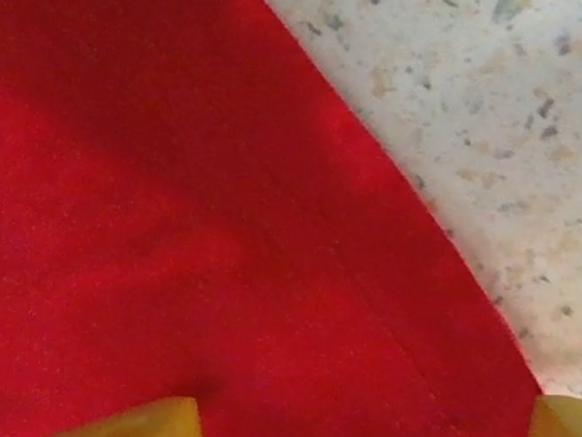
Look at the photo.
distance from camera to point (437,196) - 0.09m.
3D distance between point (191,122) and point (2,183) - 0.03m.
direct distance point (10,400)–point (437,196) - 0.08m.
depth reading for point (191,122) - 0.09m.
point (2,183) depth - 0.10m.
